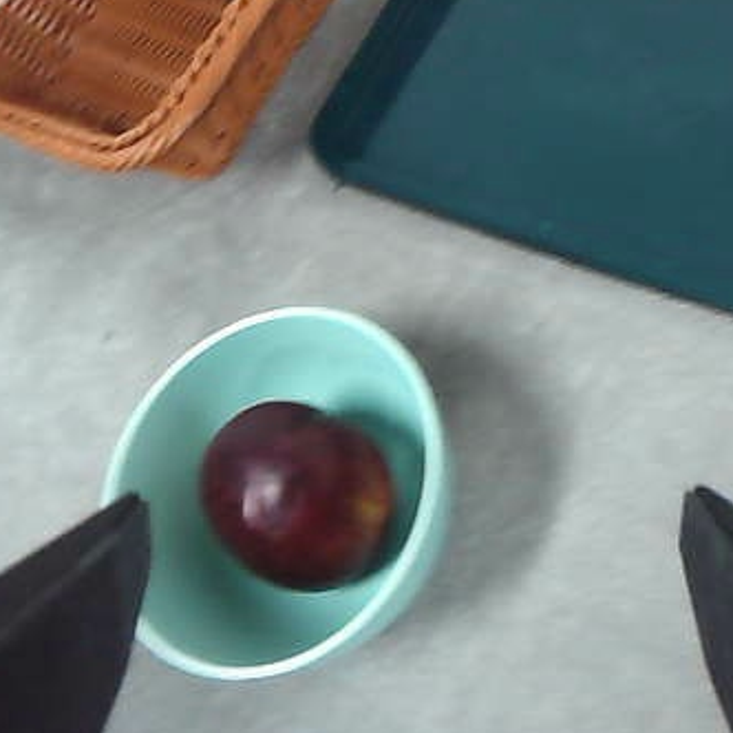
Query: Given the teal bowl seen at (213, 619), is the plum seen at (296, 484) down or up from it in the picture?
Result: Up
Query: Tell me: left or right, which way does the teal bowl seen at (213, 619) have to move in this photo to be in line with the gripper?
Result: Right
Query: Gripper needs to line up with the plum. Right or left?
Result: Left
Query: Picture the gripper moving 200 millimetres forward the way it points: would its fingertips end up past the plum? True or false?
Result: True
